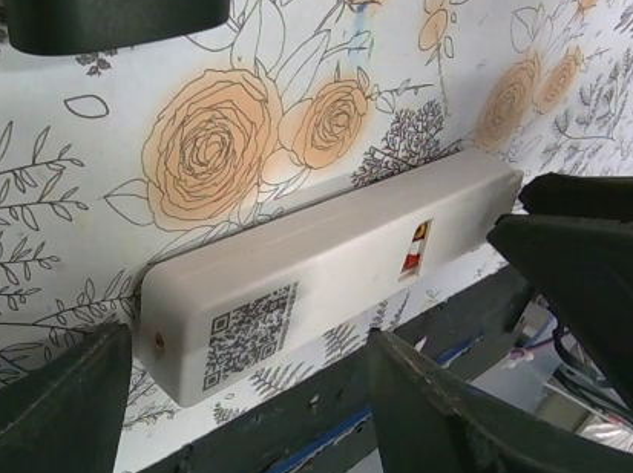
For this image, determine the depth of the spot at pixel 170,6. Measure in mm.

95 mm.

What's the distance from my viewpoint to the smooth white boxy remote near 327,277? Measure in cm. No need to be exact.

16 cm.

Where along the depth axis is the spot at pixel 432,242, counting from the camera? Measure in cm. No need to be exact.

20 cm.

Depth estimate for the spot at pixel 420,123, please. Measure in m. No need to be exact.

0.20 m.

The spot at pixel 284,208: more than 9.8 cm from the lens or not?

Yes.

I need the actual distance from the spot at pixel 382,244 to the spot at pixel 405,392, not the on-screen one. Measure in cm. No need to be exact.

7 cm.

